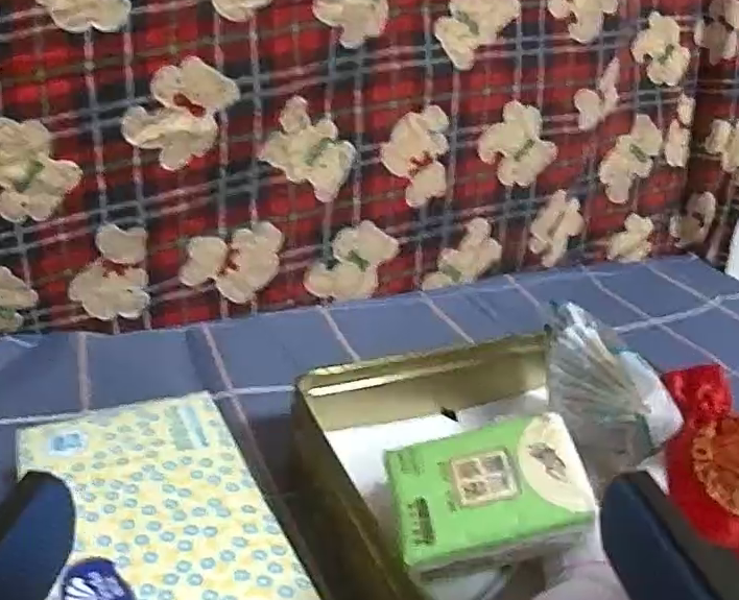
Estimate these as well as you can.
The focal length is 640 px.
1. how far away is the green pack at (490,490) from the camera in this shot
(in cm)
Roughly 21.0 cm.
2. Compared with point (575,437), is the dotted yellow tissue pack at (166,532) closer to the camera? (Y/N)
Y.
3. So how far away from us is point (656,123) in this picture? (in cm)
Roughly 58.1 cm.
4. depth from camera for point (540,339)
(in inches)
Roughly 14.8 in.
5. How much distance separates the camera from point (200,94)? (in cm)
Roughly 38.7 cm.
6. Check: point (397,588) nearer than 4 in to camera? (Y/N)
N.
